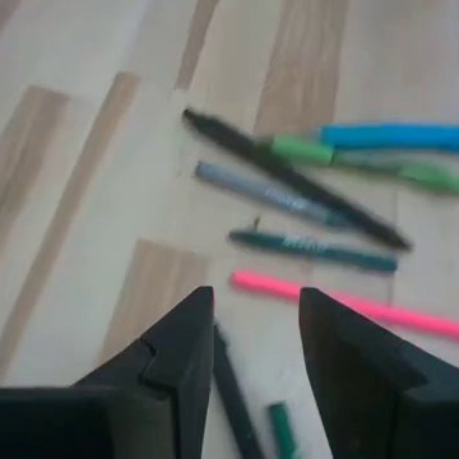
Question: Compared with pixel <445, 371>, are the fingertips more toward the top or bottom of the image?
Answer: top

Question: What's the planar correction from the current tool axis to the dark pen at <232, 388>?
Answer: left: 4 millimeters, down: 74 millimeters

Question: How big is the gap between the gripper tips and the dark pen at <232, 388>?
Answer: about 91 millimeters

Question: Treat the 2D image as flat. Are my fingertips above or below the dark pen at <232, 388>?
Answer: above

